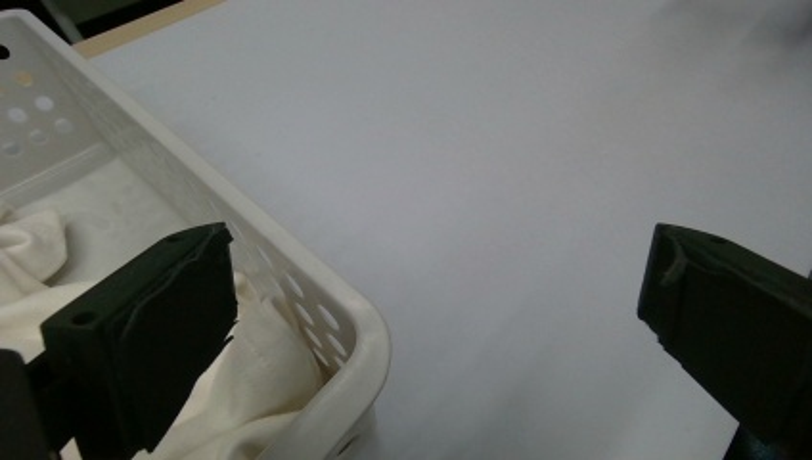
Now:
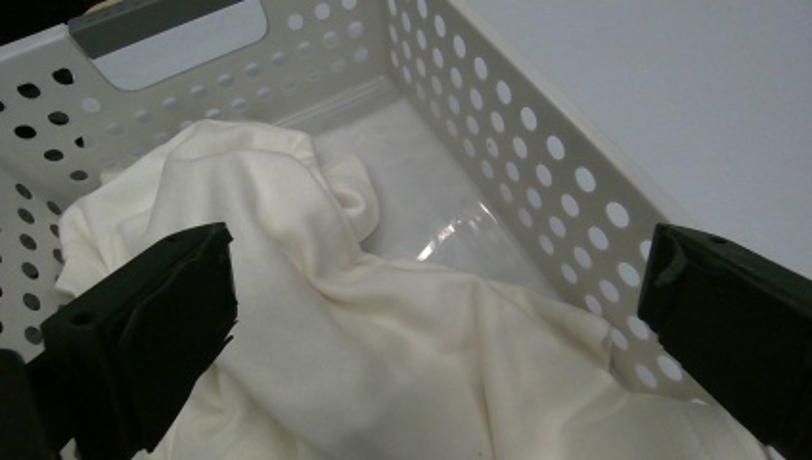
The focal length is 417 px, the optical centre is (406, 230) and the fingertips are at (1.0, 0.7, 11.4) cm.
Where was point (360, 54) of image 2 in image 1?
[63, 126]
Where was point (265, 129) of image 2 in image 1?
out of view
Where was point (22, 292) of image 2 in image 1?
out of view
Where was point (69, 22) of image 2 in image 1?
out of view
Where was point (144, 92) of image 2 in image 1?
out of view
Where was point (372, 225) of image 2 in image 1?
[56, 261]
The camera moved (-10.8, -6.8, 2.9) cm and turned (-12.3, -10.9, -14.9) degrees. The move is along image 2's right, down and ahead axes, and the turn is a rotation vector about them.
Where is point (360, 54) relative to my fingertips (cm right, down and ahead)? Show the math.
In image 1: (63, 126)
Lens distortion: small
Without the rotation = (63, 126) rotated by (12.3, 10.9, 14.9) degrees = (200, -31)
Shift in x = 200 - 360 = -160 px
Pixels from centre = 200 - 406 = -206 px
Depth = (focal length × move right - pixels from centre × move ahead) / shift = (417 × (-10.8) - (-206) × 2.9) / (-160) = (-4503.6 - (-597.4)) / (-160) = -3906.2 / (-160) = 24.4 cm
Right of the camera = (x - centre x) × depth / focal length = (360 - 406) × 24.4 / 417 = -2.7 cm
Down from the camera = (y - centre y) × depth / focal length = (54 - 230) × 24.4 / 417 = -10.3 cm
From the fingertips = (right, down, depth) - fingertips = (-2.7, -10.3, 24.4) - (1.0, 0.7, 11.4) = (-3.7, -11.0, 13.0) cm
Would the fingertips close on that exact spot? no
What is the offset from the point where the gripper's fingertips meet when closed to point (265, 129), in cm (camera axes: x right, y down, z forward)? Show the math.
In image 1: out of view, so can't triangulate
Estimated depth ≈ 21.2 cm
Right of the camera = (x - centre x) × depth / focal length = (265 - 406) × 21.2 / 417 = -7.2 cm
Down from the camera = (y - centre y) × depth / focal length = (129 - 230) × 21.2 / 417 = -5.1 cm
From the fingertips = (right, down, depth) - fingertips = (-7.2, -5.1, 21.2) - (1.0, 0.7, 11.4) = (-8.2, -5.8, 9.8) cm
Would the fingertips close on that exact spot? no
